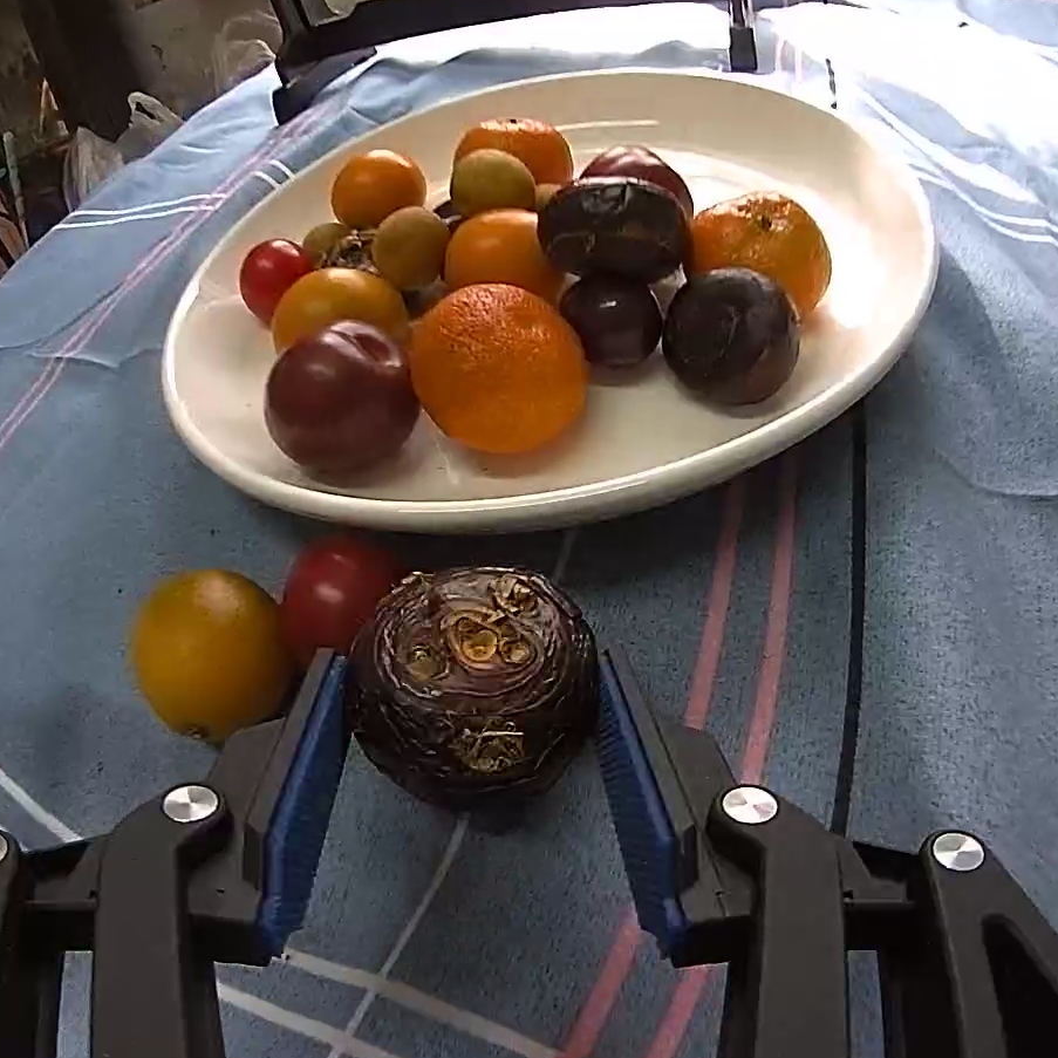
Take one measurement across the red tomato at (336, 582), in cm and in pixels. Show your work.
True span ≈ 2.8 cm
Edge pixels: (292, 647), (366, 541)
Apparent span = √((366 − 292)² + (647 − 541)²) = 129 px
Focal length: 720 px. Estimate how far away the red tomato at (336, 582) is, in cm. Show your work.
Distance from the camera = focal length × true span ÷ apparent span = 720 × 2.8 ÷ 129 = 15.6 cm
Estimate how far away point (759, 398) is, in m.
0.167
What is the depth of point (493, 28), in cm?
50.9
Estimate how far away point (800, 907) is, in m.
0.060
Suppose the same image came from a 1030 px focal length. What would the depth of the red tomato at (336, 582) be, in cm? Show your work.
Distance from the camera = focal length × true span ÷ apparent span = 1030 × 2.8 ÷ 129 = 22.4 cm
